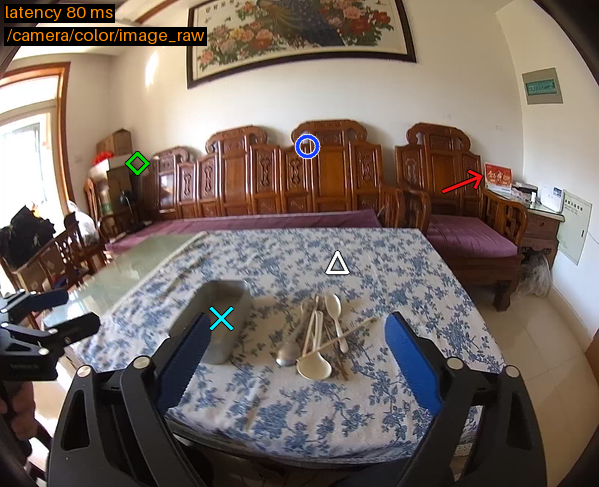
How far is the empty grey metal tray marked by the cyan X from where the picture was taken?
about 0.49 metres
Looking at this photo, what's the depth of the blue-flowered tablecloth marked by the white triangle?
about 0.69 metres
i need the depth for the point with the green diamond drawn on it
about 1.80 metres
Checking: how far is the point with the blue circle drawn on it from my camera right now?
about 1.48 metres
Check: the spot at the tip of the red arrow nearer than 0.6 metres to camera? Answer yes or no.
no
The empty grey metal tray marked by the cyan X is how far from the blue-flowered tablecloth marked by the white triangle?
about 0.37 metres
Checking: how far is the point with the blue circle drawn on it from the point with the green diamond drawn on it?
about 1.73 metres
